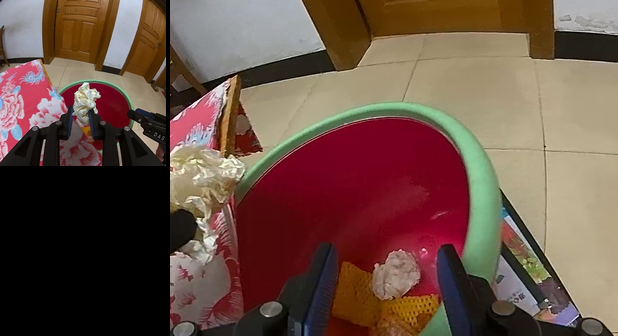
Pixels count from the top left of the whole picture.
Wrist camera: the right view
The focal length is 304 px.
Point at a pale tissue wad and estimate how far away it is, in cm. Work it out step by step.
Location: (396, 274)
Opposite edges: (373, 292), (416, 259)
Size in the image = √((416 - 373)² + (292 - 259)²) = 54 px
Physical size ≈ 7.2 cm
Depth = focal length × physical size / size in the image = 304 × 7.2 / 54 = 40.5 cm
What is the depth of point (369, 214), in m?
0.372
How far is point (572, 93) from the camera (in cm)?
87.9
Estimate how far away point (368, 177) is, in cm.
32.7
